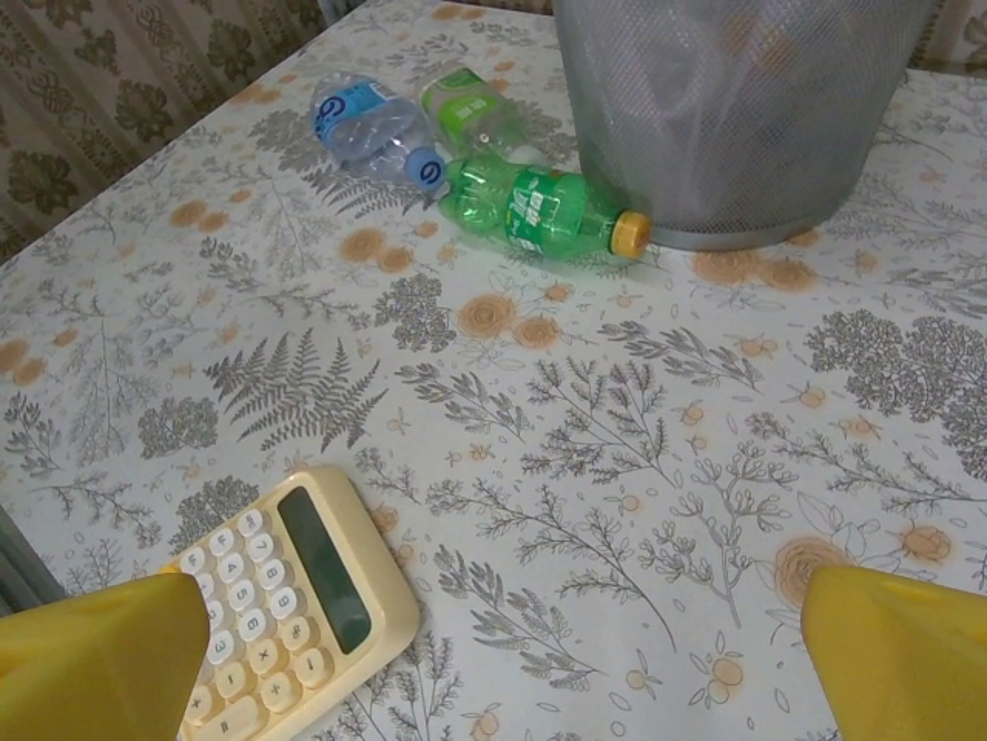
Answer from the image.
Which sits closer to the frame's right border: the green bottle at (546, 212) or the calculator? The green bottle.
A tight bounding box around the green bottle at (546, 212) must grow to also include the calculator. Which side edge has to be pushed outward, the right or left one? Left.
